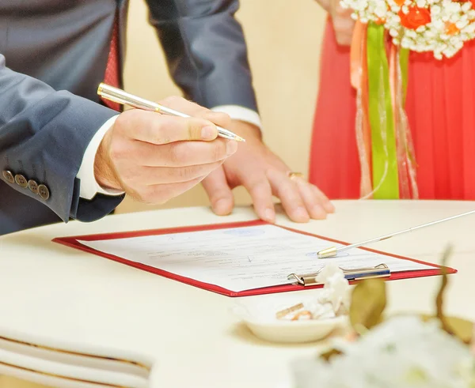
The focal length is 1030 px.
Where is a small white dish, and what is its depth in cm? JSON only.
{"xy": [282, 327], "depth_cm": 72.2}
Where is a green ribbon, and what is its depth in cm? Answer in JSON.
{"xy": [381, 116], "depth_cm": 129.0}
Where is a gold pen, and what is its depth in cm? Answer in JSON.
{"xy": [151, 107], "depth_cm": 94.8}
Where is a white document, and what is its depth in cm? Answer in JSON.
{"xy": [240, 257], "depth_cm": 96.1}
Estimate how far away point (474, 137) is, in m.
1.31
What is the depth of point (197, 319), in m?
0.79
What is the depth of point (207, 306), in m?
0.81
